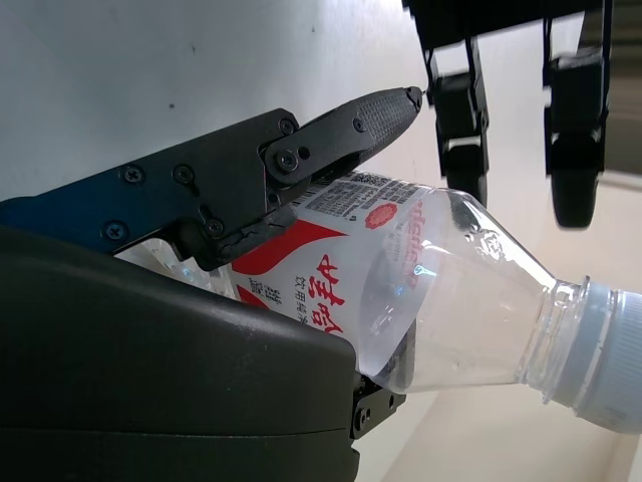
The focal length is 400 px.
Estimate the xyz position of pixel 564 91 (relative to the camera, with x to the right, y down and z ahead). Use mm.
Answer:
(107, -68, 178)

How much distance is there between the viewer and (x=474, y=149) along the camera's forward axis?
0.730 ft

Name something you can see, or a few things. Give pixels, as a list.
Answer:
- bottle (440,291)

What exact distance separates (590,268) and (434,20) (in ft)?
2.36

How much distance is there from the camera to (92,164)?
0.16 metres

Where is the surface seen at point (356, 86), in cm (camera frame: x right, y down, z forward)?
(1.8, -10.4, 26.4)

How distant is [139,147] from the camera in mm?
168

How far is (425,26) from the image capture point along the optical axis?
190 mm

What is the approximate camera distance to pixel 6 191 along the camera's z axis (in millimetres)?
138

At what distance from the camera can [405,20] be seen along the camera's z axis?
28.1cm

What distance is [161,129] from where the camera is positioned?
17.3cm

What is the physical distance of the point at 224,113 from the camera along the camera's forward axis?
195mm
